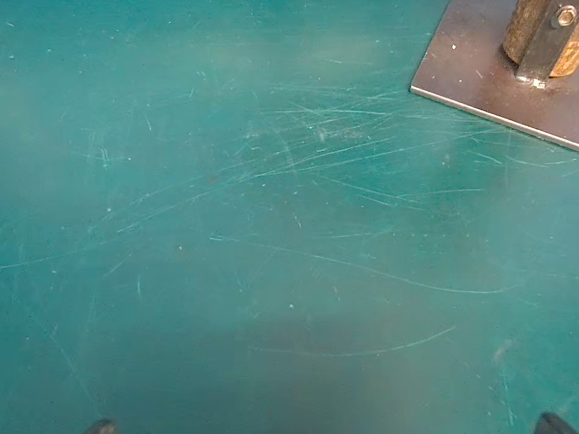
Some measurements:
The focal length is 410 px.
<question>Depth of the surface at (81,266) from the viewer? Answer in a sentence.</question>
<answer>The camera sees the surface at (81,266) at a depth of 18.6 centimetres.</answer>
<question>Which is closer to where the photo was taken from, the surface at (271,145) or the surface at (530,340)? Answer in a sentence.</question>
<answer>Weighing the surface at (271,145) against the surface at (530,340) for camera distance, the nearer is the surface at (530,340).</answer>
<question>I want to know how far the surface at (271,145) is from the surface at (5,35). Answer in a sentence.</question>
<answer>The surface at (5,35) lies at a distance from the surface at (271,145) of about 18.7 centimetres.</answer>
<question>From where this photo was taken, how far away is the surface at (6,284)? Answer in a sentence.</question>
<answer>From where the picture was taken, the surface at (6,284) is about 18.3 centimetres away.</answer>
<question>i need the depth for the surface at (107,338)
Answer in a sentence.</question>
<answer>The z-distance from the camera to the surface at (107,338) is 17.0 centimetres.</answer>
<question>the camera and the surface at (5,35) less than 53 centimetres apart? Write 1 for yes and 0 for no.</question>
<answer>1</answer>
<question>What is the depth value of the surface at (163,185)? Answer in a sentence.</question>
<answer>The estimated depth of the surface at (163,185) from the camera is 20.7 centimetres.</answer>
